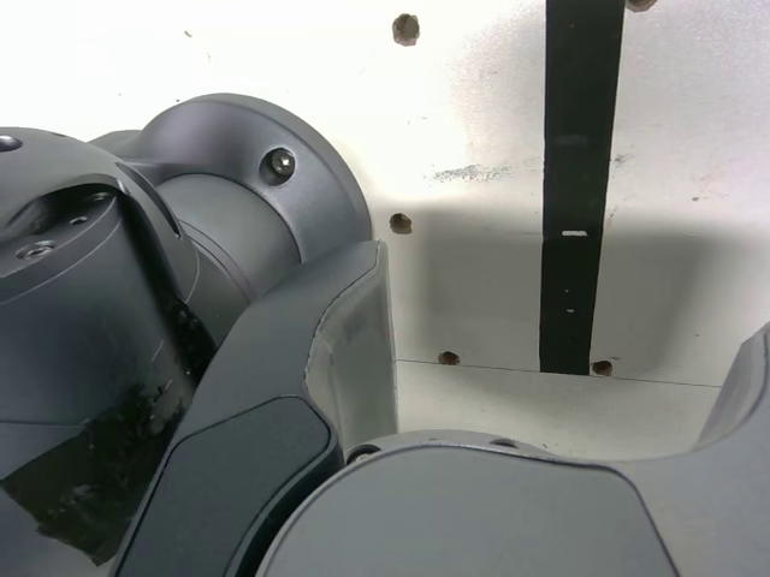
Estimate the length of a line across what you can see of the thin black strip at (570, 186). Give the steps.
Actual size: about 2.0 cm
Endpoints: (543, 186), (607, 187)
Size in pixels = sqrt((607 - 543)^2 + (187 - 186)^2) = 64 px
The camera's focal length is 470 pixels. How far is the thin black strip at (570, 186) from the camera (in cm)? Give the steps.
Depth = focal length * actual size / size in pixels = 470 * 2.0 / 64 = 14.7 cm
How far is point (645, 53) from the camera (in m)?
0.129
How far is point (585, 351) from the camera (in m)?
0.192
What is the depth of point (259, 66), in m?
0.161
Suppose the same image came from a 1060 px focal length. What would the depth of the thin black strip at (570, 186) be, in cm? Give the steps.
Depth = focal length * actual size / size in pixels = 1060 * 2.0 / 64 = 33.1 cm
